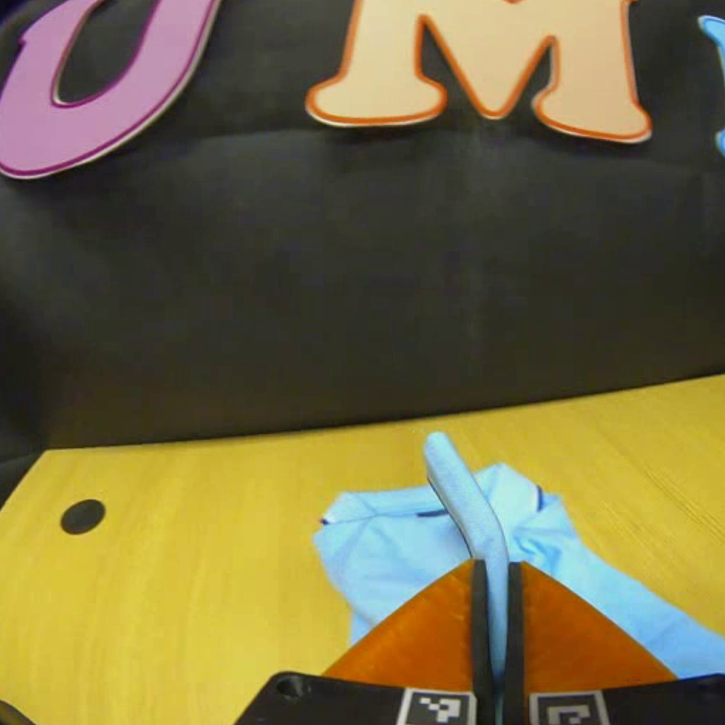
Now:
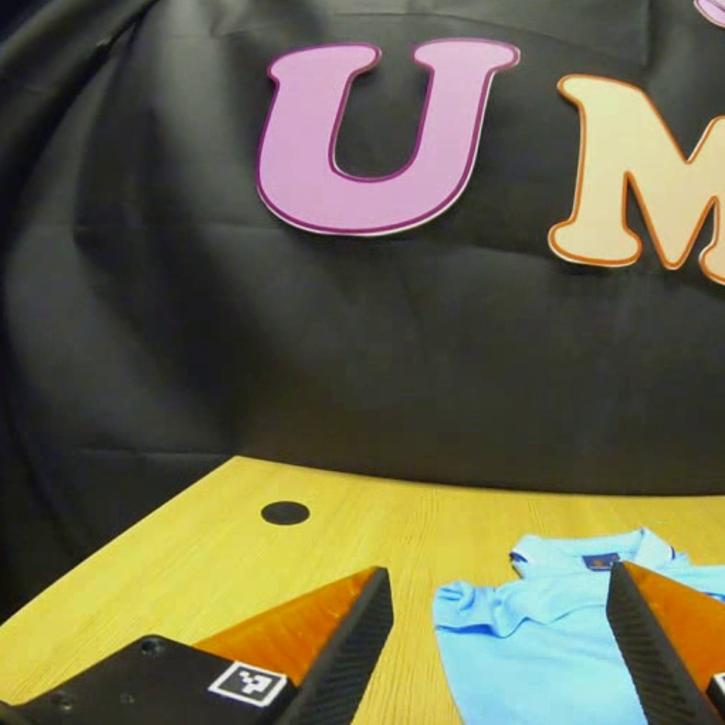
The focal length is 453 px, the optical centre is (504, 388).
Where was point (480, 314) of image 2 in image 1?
[232, 215]
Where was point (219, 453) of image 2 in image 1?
[29, 453]
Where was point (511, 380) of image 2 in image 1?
[288, 294]
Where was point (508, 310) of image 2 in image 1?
[267, 202]
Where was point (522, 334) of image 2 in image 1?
[290, 230]
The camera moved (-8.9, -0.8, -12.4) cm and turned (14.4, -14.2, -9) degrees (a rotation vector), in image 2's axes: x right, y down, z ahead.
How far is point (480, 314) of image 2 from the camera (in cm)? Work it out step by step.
Same point in image 1: (232, 215)
Lens distortion: too large to triangulate
Estimated depth ~ 49.3 cm
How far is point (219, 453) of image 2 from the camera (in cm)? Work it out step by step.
Same point in image 1: (29, 453)
Lens distortion: too large to triangulate
Estimated depth ~ 51.8 cm
